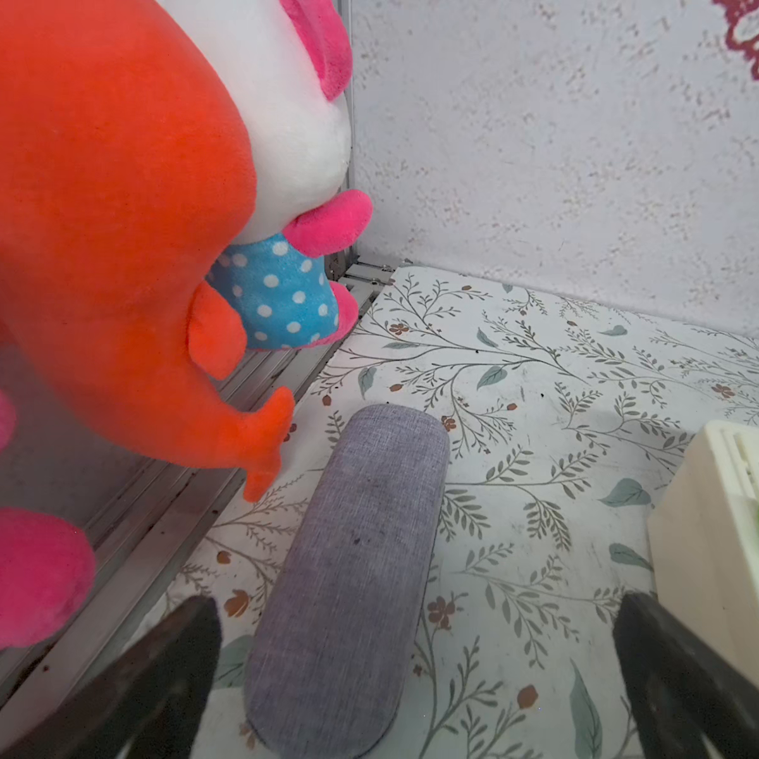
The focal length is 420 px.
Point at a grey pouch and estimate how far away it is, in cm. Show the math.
Pixel: (341, 579)
Edge pixels: (284, 562), (421, 609)
Size in pixels = √((421 − 284)² + (609 − 562)²) = 145 px
Real size ≈ 6.0 cm
Depth = focal length × real size ÷ size in pixels = 420 × 6.0 ÷ 145 = 17.4 cm
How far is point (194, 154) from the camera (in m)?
0.141
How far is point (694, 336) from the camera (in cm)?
38.5
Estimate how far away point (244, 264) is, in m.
0.241
